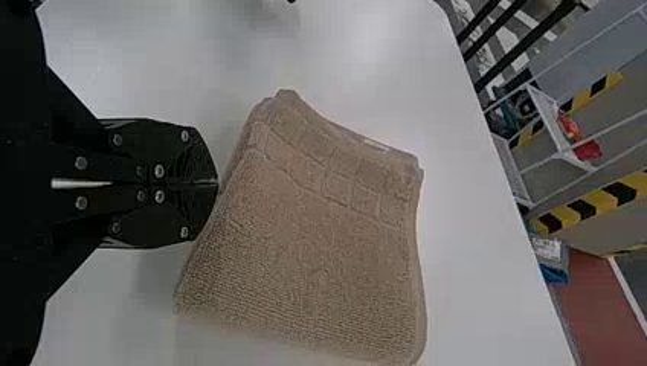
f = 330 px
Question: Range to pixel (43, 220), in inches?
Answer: About 3.7 in from the camera.

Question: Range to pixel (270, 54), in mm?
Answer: Depth: 399 mm.

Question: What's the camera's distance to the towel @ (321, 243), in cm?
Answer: 27.0 cm, roughly.

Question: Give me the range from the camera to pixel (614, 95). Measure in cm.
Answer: Pixel (614, 95) sits about 188.2 cm away.

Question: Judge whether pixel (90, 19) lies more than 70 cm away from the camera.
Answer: no

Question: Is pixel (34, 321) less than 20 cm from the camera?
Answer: yes

